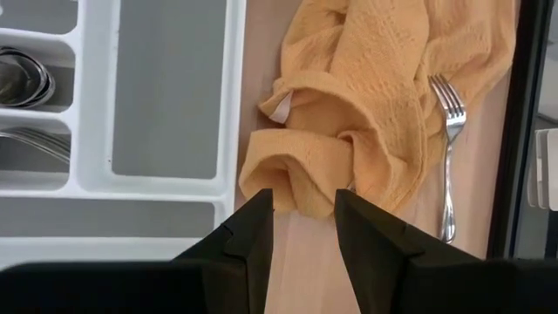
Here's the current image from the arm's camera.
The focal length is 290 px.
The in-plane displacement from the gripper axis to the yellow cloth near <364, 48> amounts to 2.6 inches to the right and 2.3 inches up.
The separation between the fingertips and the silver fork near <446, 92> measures 10.4 inches.
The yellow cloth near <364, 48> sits 7.6 inches from the gripper's fingertips.
